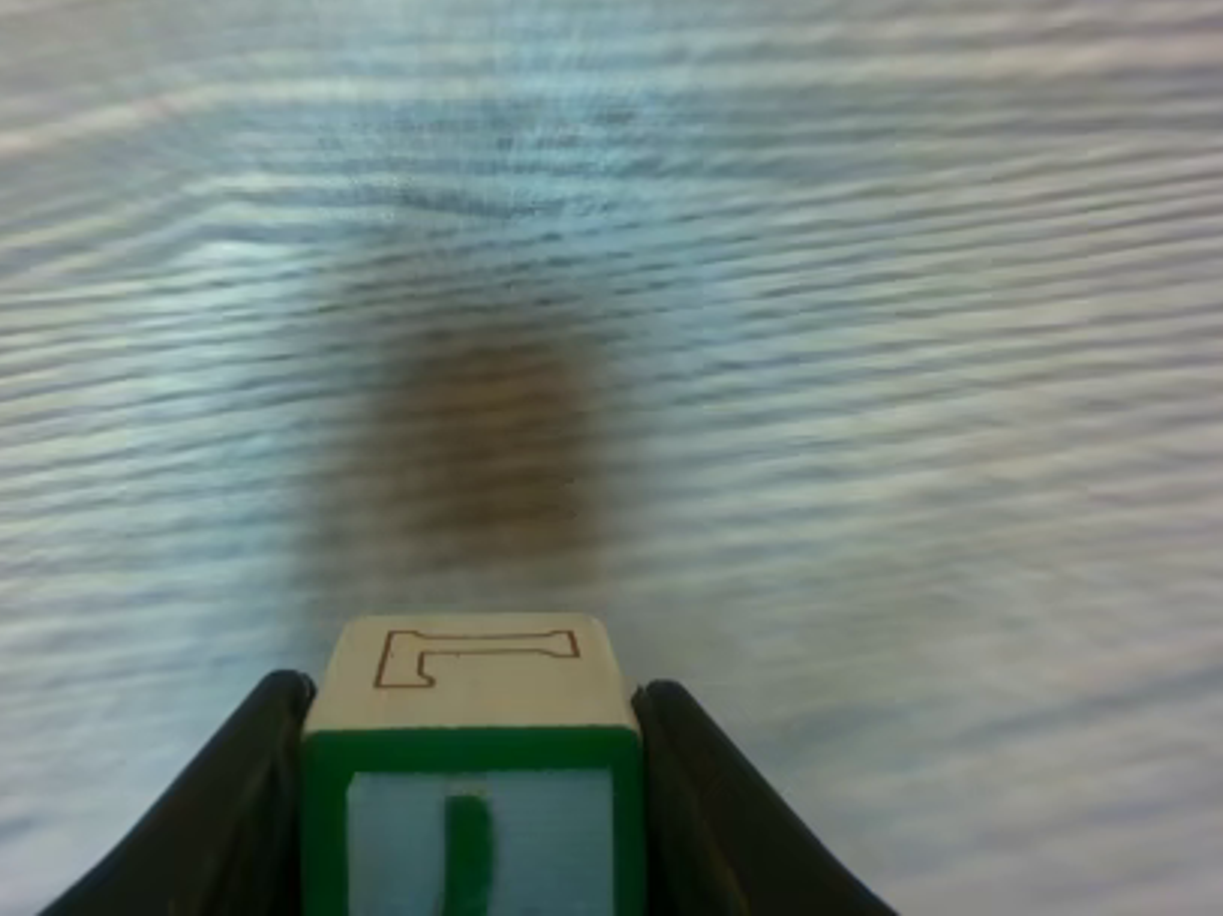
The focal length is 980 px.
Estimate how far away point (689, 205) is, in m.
0.144
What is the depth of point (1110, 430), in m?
0.146
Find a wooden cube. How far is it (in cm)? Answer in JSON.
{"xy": [473, 752], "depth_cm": 7.5}
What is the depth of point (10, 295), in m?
0.144
